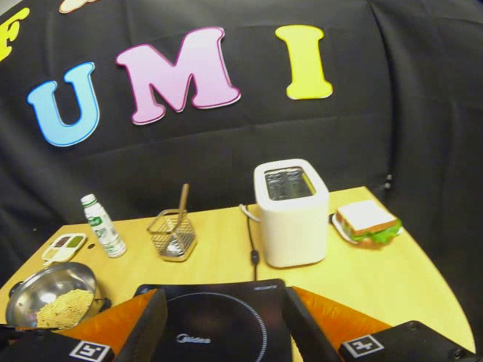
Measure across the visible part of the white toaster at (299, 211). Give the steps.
Real size ≈ 11.7 cm
Edge pixels: (259, 217), (328, 207)
Size in the image = √((328 − 259)² + (217 − 207)²) = 70 px
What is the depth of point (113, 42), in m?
0.600
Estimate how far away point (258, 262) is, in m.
0.450
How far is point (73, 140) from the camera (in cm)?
74.7
